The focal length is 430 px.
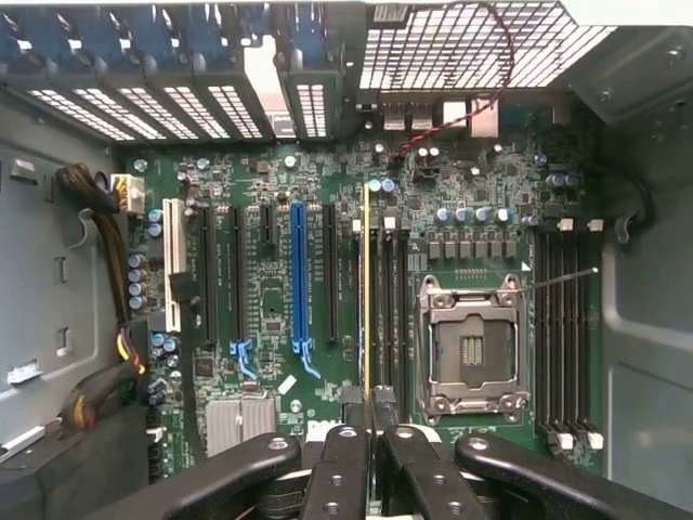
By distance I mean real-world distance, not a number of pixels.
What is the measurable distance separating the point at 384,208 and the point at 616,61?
149mm

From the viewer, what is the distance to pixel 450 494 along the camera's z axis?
0.08m

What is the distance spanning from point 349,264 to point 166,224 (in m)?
0.12

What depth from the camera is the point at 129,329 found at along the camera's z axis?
0.865 ft

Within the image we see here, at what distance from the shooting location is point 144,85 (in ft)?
0.61

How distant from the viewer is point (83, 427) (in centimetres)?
21.8

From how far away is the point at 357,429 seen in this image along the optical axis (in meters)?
0.11

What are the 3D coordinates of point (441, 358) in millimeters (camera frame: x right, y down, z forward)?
(65, 63, 291)

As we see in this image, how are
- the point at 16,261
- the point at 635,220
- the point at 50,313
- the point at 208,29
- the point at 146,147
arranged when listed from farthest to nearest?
the point at 146,147 → the point at 635,220 → the point at 50,313 → the point at 16,261 → the point at 208,29

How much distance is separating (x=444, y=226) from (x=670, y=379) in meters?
0.16

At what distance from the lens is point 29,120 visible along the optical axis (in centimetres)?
20.6

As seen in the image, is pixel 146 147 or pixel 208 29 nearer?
pixel 208 29

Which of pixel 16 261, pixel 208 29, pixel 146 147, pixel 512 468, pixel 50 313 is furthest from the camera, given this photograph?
pixel 146 147

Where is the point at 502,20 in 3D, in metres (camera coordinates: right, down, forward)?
(0.067, -0.104, 0.179)

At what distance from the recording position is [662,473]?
0.808 ft

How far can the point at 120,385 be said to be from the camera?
23.0 centimetres

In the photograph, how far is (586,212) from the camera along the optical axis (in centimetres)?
29.5

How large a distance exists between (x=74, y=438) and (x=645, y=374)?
0.32 metres

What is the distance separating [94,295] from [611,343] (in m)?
0.34

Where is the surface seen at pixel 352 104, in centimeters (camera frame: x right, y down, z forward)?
(0.5, -10.2, 27.0)

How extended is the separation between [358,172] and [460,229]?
0.261 feet

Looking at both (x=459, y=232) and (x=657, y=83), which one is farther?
(x=459, y=232)

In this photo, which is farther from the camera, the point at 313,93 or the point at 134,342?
the point at 134,342
